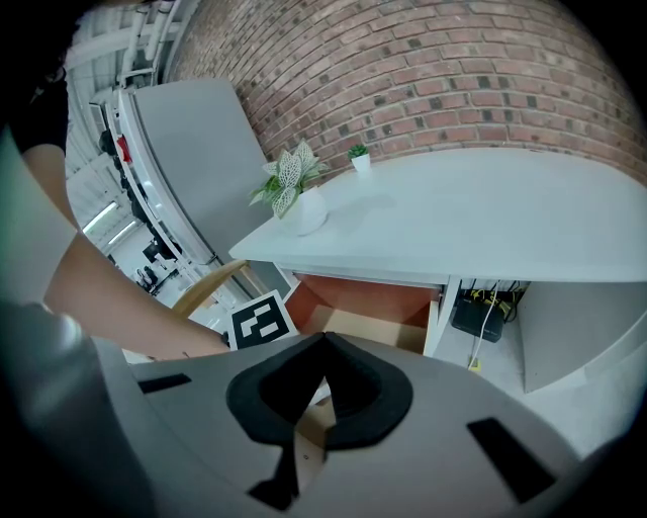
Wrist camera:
Depth of the surface at column 393, row 182 from the viewer? Tell me briefly.
Close to 22.9 cm.
Distance from camera: which is greater, the surface at column 384, row 143 or the surface at column 298, row 193? Answer in a sentence.
The surface at column 384, row 143 is more distant.
Depth reading at the surface at column 278, row 362? Answer in a sentence.
I'd estimate 6.5 cm.
Is the surface at column 357, row 306 set back farther from the camera than the surface at column 445, row 181?
yes
distance the surface at column 278, row 362 and the surface at column 298, row 193
Answer in a sentence.
My estimate is 12.4 cm.
depth from camera for the surface at column 387, row 355
Answer in a sentence.
I'd say 7.1 cm.
